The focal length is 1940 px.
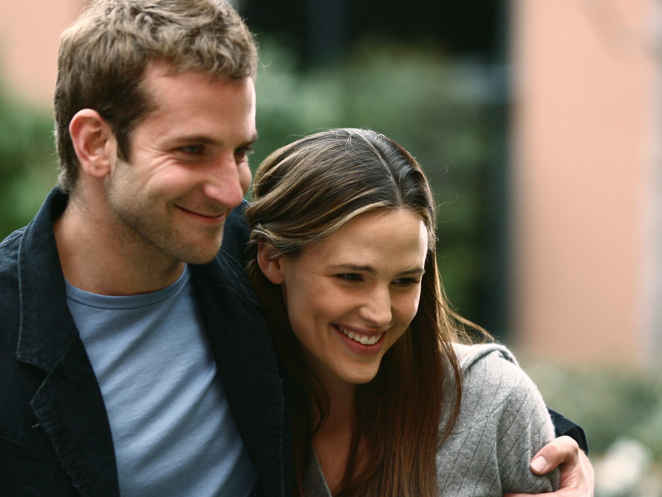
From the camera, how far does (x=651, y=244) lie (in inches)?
628

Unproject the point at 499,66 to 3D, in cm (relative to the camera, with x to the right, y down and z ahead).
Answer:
(188, -203, 2170)

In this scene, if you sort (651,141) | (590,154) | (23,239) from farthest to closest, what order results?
(590,154)
(651,141)
(23,239)

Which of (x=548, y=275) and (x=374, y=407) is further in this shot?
(x=548, y=275)

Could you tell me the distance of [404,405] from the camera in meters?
5.50

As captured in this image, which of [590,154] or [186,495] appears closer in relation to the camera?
[186,495]

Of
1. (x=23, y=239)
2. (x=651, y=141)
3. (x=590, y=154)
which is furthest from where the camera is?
(x=590, y=154)

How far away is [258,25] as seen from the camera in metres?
23.0

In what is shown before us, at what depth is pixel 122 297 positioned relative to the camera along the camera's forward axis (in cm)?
499

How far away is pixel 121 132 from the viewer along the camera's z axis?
4713 mm

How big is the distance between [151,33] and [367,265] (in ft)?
2.84

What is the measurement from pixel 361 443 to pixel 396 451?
21 centimetres

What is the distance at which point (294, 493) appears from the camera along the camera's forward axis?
17.7 ft

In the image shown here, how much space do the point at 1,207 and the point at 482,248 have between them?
6.92 meters

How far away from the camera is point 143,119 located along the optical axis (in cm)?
464

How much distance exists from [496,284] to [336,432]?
16.0 meters

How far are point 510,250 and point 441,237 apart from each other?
935mm

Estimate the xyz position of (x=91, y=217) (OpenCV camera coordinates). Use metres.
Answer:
(-0.61, -0.08, 4.96)

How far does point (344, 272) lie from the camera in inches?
202

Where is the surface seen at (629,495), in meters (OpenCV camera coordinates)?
(1.66, 1.37, 10.82)

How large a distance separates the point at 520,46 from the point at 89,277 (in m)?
16.3

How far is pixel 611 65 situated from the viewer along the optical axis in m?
19.3
